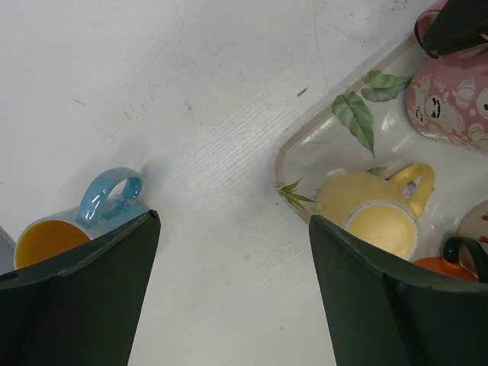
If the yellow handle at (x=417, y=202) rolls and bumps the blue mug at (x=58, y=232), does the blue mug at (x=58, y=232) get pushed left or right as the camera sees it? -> left
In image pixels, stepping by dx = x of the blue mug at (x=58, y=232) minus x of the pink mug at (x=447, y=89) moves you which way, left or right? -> left
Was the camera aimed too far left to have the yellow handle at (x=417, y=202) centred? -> yes
